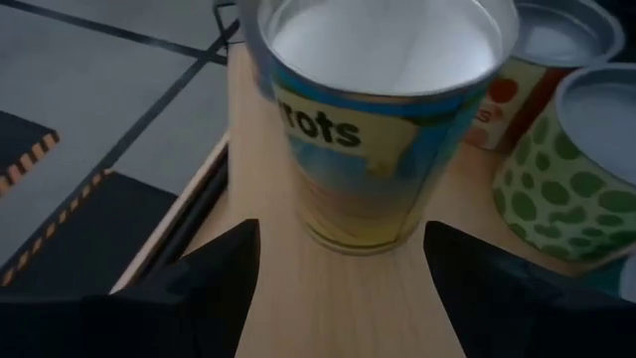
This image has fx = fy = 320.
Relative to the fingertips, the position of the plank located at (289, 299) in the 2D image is lower.
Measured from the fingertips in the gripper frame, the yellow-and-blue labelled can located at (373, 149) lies 0.2 inches to the right, 1.3 inches up and 0.5 inches back.
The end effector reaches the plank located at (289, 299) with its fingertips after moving 0.9 inches to the left, 1.7 inches down and 0.8 inches forward.
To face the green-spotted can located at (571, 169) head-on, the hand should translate 3.1 inches to the right and 0.8 inches up.
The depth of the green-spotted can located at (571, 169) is 4.5 inches.
